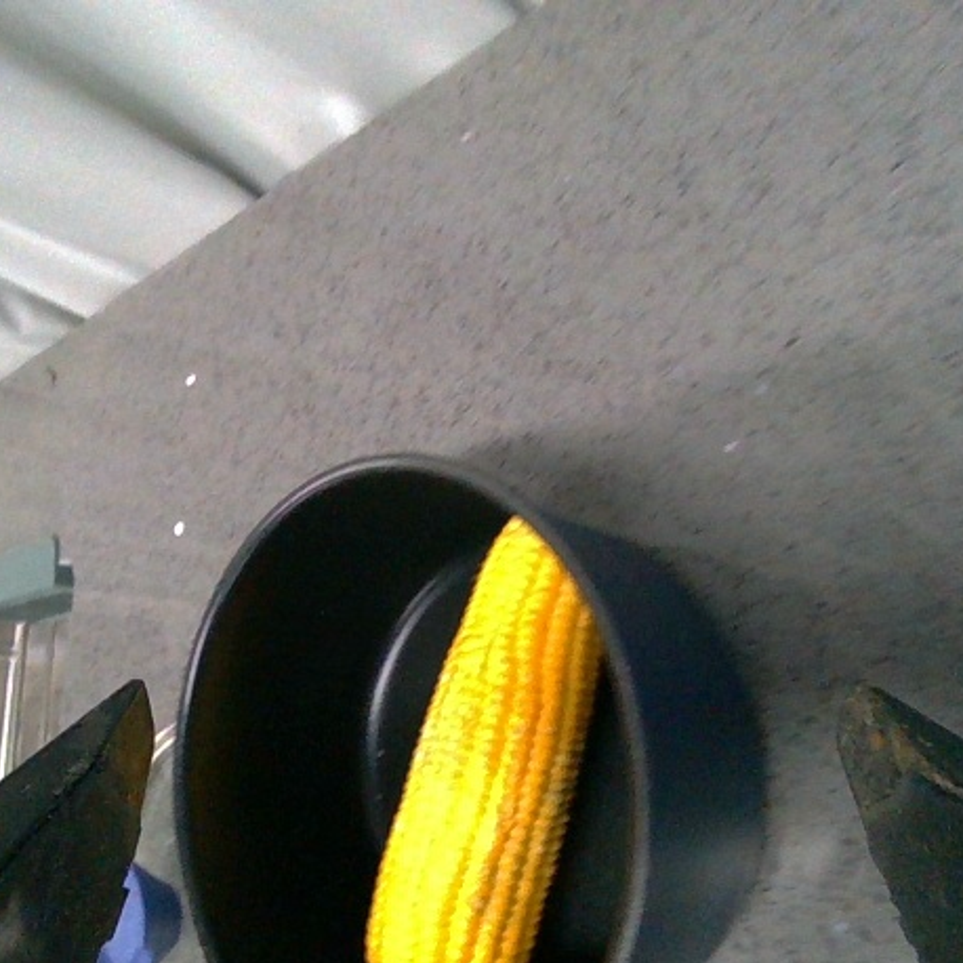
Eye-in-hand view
| fingertips to the corn at pixel (480, 821) along approach axis | 3.3 in. |
| left or right from the gripper to the corn at pixel (480, 821) | Right. |
| wrist-cam vertical offset from the tool axis to the corn at pixel (480, 821) | 4.8 in down. |
| sideways offset of the bowl at pixel (331, 621) from fingertips | 1.5 in left. |
| forward reach from the jaw tips to the bowl at pixel (331, 621) | 6.8 in. |
